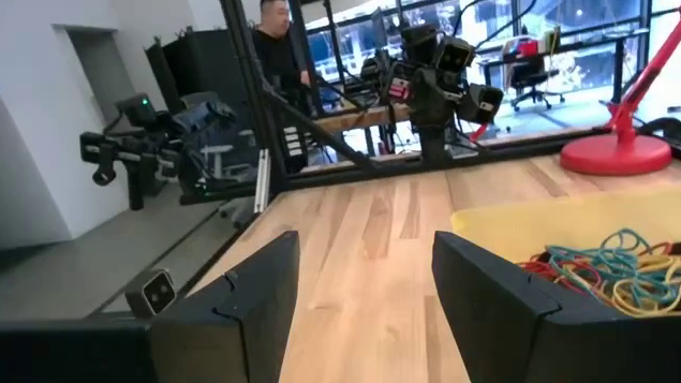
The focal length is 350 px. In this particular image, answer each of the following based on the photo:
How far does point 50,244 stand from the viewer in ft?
11.127

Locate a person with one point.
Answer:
(275, 42)

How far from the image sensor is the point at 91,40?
12.403 ft

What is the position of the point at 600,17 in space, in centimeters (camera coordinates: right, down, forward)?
(276.7, -185.1, 368.4)

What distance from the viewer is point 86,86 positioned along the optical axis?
3597mm

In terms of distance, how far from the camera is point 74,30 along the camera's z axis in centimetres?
361.3

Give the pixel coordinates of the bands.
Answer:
(609,270)

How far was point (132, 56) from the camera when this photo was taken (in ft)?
12.906

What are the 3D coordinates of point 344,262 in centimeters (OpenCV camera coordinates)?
(0.6, 9.6, 47.4)

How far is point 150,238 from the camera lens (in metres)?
2.974

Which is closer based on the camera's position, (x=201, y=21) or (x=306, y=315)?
(x=306, y=315)

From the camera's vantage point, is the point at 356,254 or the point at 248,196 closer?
the point at 356,254

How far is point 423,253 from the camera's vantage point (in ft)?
1.488

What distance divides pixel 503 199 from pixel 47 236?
163.46 inches

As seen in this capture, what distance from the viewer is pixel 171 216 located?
3.439 metres

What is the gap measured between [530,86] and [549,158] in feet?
13.173

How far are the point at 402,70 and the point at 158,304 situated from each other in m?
0.482

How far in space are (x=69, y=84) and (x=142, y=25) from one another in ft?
3.275

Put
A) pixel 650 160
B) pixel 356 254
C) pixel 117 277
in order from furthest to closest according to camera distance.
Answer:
1. pixel 117 277
2. pixel 650 160
3. pixel 356 254
